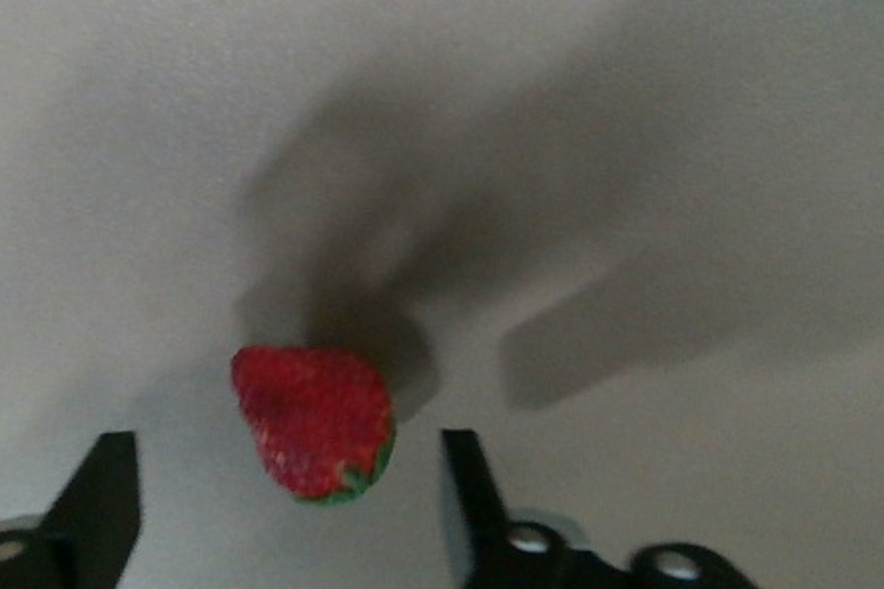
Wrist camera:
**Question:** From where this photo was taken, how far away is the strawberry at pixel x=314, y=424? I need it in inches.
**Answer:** 5.8 in

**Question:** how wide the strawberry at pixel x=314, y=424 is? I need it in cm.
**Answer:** 2.9 cm

